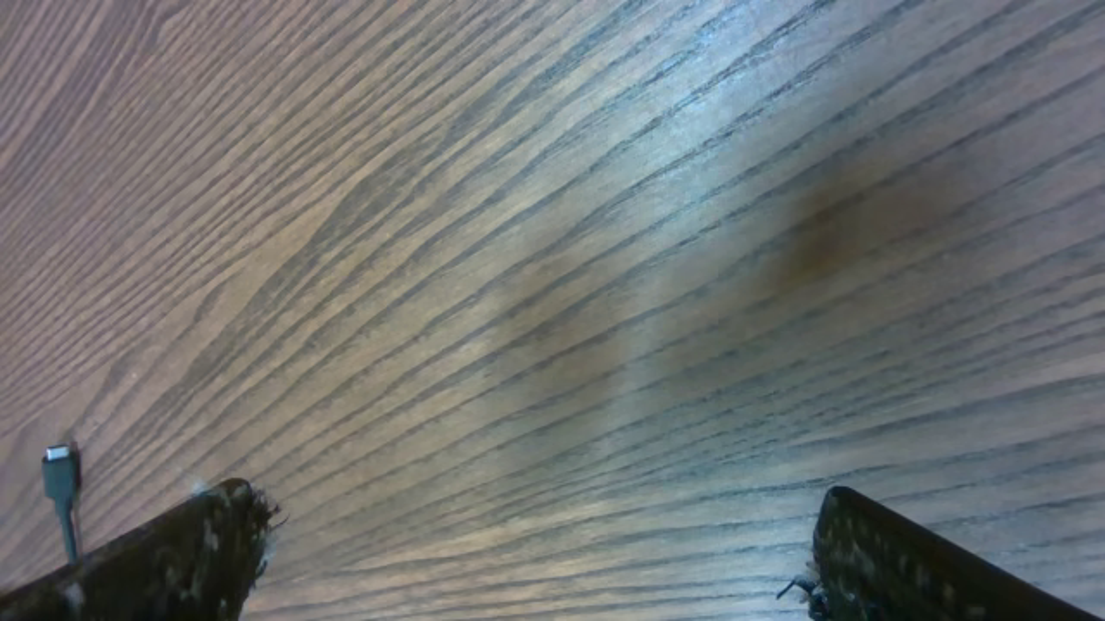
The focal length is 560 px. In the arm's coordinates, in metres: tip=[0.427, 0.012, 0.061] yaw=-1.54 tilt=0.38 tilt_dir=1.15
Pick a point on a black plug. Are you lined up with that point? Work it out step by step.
Black plug: at (59, 463)
Spot straight below the gripper: (631, 373)
Offset right in the image ≈ -0.283 m
Offset up in the image ≈ -0.088 m
Image right, in the arm's axes = (cos(yaw), sin(yaw)) = (cos(-1.54), sin(-1.54)) = (0.031, -1.000)
Image up, in the arm's axes = (-sin(yaw), cos(yaw)) = (1.000, 0.031)
Move = offset right · image right + offset up · image up = -0.283 · (0.031, -1.000) + (-0.088) · (1.000, 0.031) = (-0.097, 0.280) m
Goal = tip + move = (0.427, 0.012) + (-0.097, 0.280) = (0.330, 0.292) m
Length of the move = √((-0.097)² + 0.280²) = 0.296 m
Lined up (within 0.02 m)? 0.296 ≥ 0.02, so no
